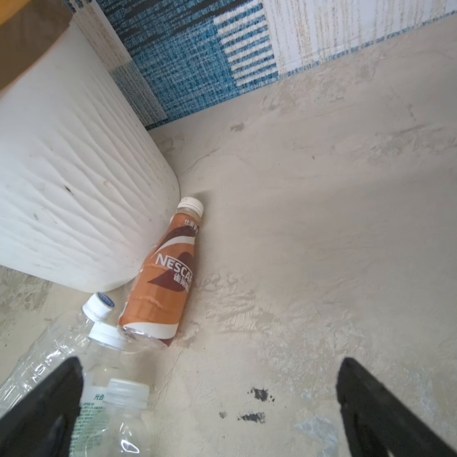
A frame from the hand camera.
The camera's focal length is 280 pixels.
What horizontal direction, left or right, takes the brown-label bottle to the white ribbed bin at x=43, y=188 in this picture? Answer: left
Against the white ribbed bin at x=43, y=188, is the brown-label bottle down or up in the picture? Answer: down
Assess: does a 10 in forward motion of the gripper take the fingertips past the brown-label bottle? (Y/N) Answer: Y
